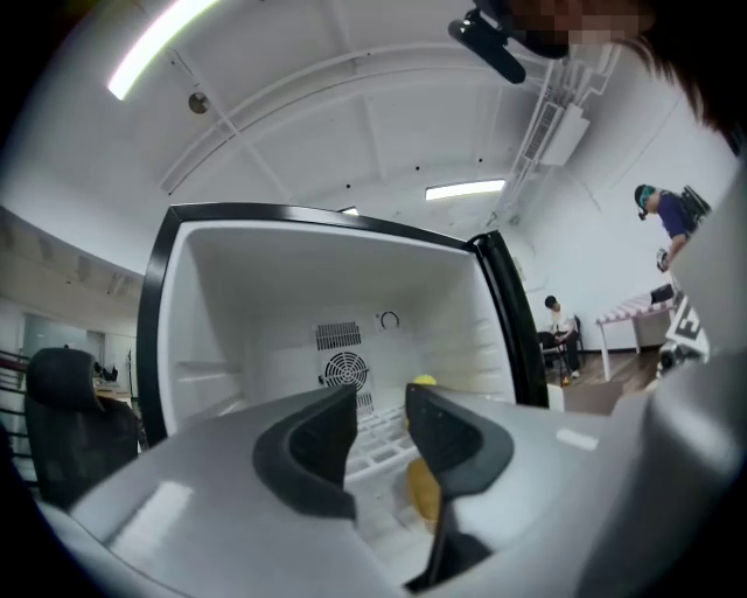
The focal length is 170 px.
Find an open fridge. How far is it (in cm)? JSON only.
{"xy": [252, 306], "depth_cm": 25.1}
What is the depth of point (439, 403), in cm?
7.0
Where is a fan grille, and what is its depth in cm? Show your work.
Location: (342, 371)
Edge pixels: (325, 365), (367, 373)
Apparent size = sqrt((367 - 325)^2 + (373 - 365)^2) = 43 px
Physical size: about 8.4 cm
Depth = focal length * physical size / apparent size = 170 * 8.4 / 43 = 33.2 cm
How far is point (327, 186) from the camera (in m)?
2.318
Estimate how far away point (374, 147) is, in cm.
188.8
